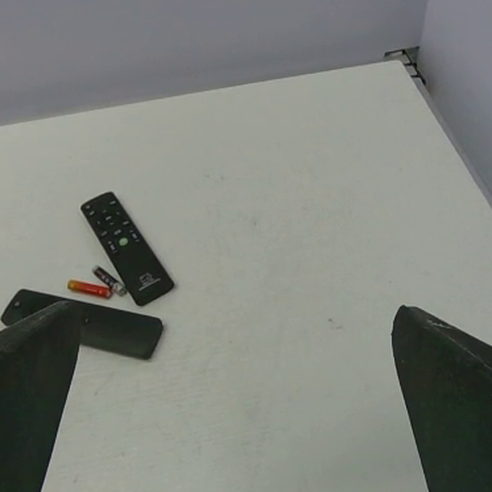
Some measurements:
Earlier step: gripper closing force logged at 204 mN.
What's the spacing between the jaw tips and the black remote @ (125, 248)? The gap is 37 centimetres.
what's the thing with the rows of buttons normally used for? It's used to control a TV or similar device from a distance.
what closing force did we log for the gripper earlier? 204 mN
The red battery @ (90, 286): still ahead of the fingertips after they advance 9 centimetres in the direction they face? yes
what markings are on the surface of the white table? It has a few faint grey smudges and scuffs scattered across it.
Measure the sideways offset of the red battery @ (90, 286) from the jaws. Roughly 14 centimetres left for the red battery @ (90, 286).
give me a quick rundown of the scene A white table sits against pale walls, with two black remotes and two small batteries grouped on the left side. The rest of the tabletop is mostly clear. Dark gripper fingers show at the lower left and right edges, and some cables are visible behind the table's far right corner.
